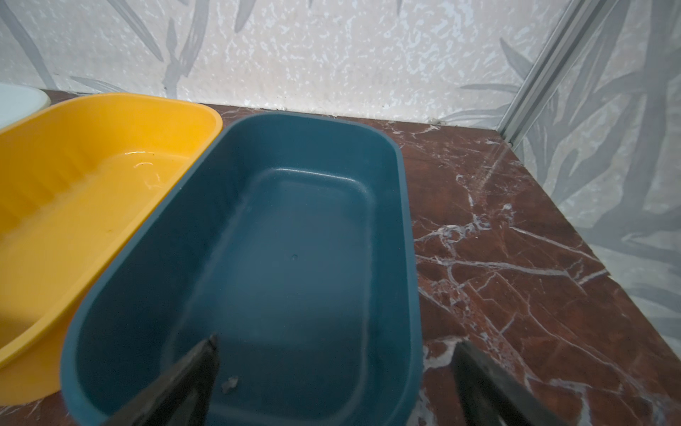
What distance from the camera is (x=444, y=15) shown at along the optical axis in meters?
0.345

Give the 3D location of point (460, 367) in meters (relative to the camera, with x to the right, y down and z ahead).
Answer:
(0.047, 0.052, 0.088)

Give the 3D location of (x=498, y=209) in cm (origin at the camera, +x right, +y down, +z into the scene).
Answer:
(19.4, -0.5, 27.9)

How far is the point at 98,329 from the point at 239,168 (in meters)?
0.157

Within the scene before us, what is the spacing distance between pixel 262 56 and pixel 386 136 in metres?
0.275

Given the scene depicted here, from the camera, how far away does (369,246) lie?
0.223 m

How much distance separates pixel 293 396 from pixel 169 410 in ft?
0.317

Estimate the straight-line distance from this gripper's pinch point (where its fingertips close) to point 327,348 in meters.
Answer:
0.078

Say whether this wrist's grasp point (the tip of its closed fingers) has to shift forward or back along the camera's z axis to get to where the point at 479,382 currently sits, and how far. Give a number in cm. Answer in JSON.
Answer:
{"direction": "back", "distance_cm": 1.7}

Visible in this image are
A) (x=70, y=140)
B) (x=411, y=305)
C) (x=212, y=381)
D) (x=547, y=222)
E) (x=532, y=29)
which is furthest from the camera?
(x=532, y=29)

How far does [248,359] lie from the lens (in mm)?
157

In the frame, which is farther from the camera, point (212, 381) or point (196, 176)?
point (196, 176)

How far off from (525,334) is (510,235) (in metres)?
0.102

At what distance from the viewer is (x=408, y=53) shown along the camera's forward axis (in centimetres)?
37.7

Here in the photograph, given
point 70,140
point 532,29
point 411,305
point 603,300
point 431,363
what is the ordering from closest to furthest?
point 411,305 < point 431,363 < point 603,300 < point 70,140 < point 532,29

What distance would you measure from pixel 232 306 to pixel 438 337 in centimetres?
15.5

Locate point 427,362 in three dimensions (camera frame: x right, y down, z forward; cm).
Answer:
(6.8, 9.8, 16.9)

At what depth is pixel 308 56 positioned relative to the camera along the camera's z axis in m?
0.381

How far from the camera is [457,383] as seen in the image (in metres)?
0.091

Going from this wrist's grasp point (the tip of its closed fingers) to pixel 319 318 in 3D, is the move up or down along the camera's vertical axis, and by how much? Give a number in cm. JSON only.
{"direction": "down", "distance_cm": 2.2}

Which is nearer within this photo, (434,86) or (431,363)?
(431,363)

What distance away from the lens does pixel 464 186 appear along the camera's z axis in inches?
11.82

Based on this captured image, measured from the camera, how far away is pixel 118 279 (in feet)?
0.413

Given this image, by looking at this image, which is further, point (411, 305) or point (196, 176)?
point (196, 176)

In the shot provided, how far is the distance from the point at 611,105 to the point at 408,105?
0.832ft

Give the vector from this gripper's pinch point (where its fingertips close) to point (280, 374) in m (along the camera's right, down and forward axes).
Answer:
(-0.032, 0.045, 0.059)

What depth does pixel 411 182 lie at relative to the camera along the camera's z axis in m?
0.298
